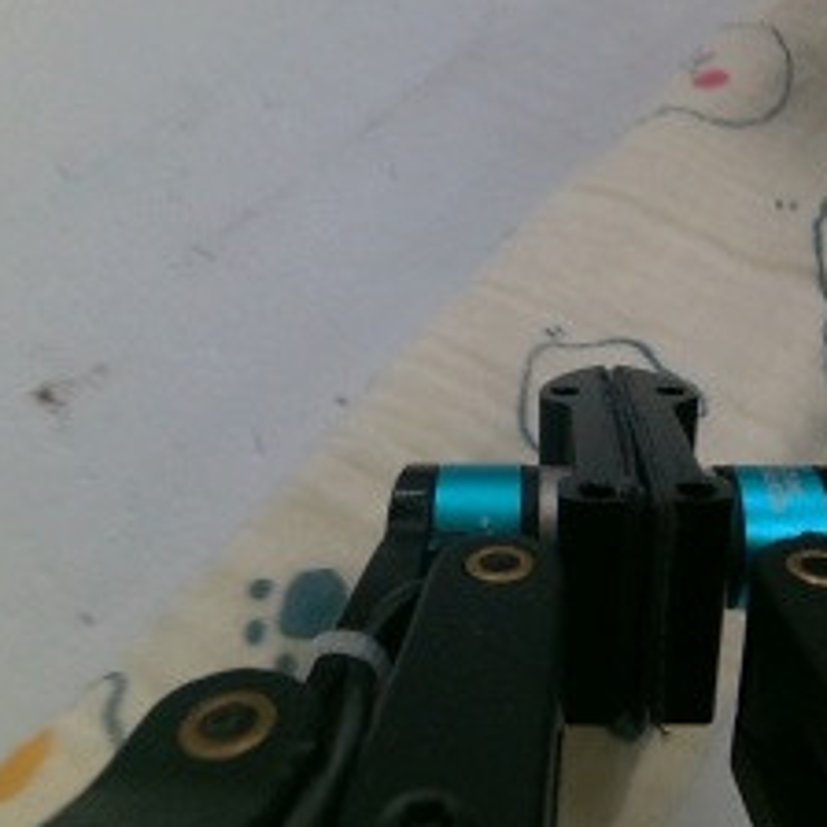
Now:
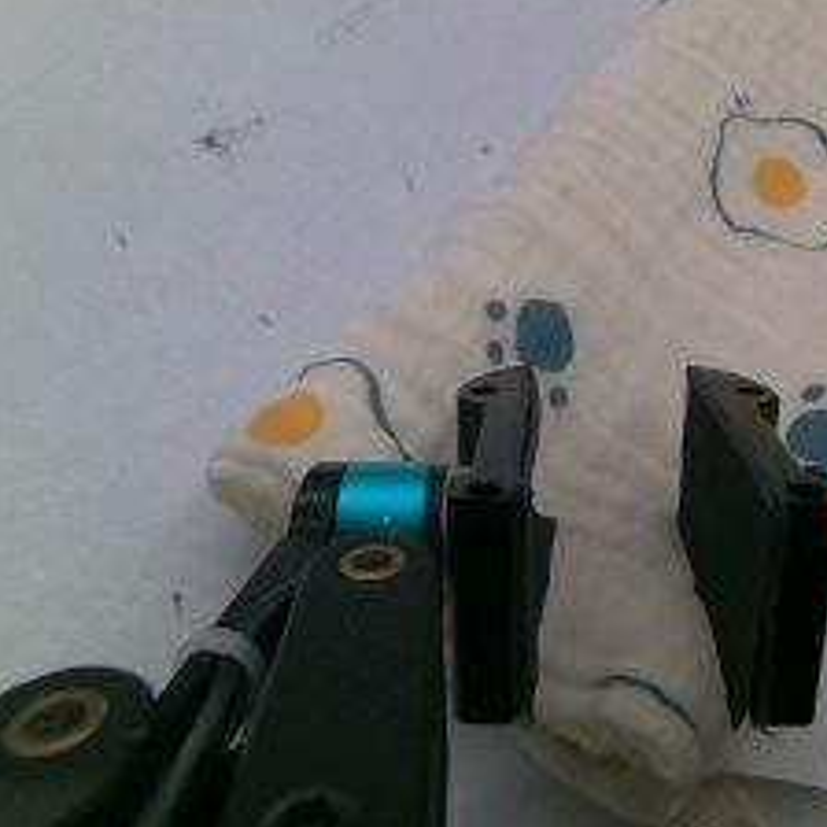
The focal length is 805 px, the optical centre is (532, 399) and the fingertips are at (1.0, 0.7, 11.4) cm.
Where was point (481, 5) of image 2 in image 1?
[351, 226]
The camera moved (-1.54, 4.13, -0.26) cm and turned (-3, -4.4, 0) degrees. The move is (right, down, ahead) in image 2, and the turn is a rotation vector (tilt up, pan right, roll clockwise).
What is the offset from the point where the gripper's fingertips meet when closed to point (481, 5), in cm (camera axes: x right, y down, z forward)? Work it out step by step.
Same point in image 1: (351, 226)
Lens distortion: small
Without the rotation = (351, 226) rotated by (3, 4.4, 0) degrees = (413, 184)
Disparity in y = 184 − 5 = 179 px
Pixels from centre = 184 − 399 = -215 px
Depth = (focal length × move down − pixels from centre × move ahead) / disparity = (805 × 4.13 − (-215) × (-0.26)) / 179 = (3324.65 − 55.9) / 179 = 3268.75 / 179 = 18.3 cm
Right of the camera = (x − centre x) × depth / focal length = (481 − 532) × 18.3 / 805 = -1.2 cm
Down from the camera = (y − centre y) × depth / focal length = (5 − 399) × 18.3 / 805 = -9.0 cm
Offset = (right, down, depth) − fingertips = (-1.2, -9.0, 18.3) − (1.0, 0.7, 11.4) = (-2.2, -9.7, 6.9) cm
Would the fingertips close on that exact spot? no
